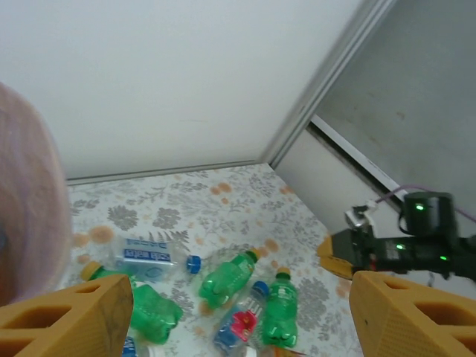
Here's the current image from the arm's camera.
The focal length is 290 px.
[request] Where does the blue-capped bottle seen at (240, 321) lie, in m, relative to the point between the gripper's closed fingertips? Use camera axes x forward, y right, z down.
[reply] [0.364, 0.007, 0.190]
